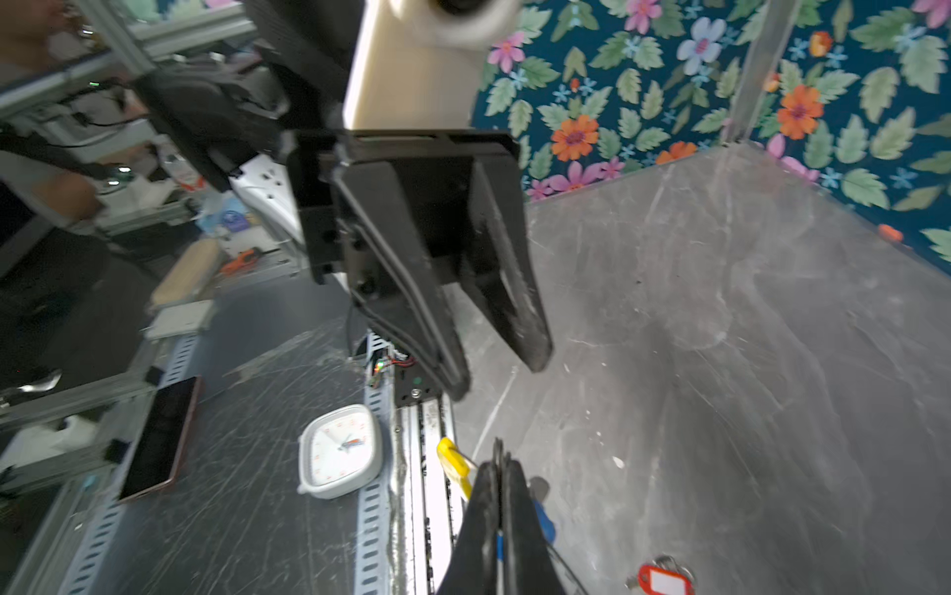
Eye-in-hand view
From the camera's view, the space between the square clock and the phone lies on which side of the square clock, left or right? Answer in JSON.

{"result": "left"}

A crop window is centered on the square clock. To re-center it on the phone, which way should it slide, left or right? Answer in JSON.

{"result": "left"}

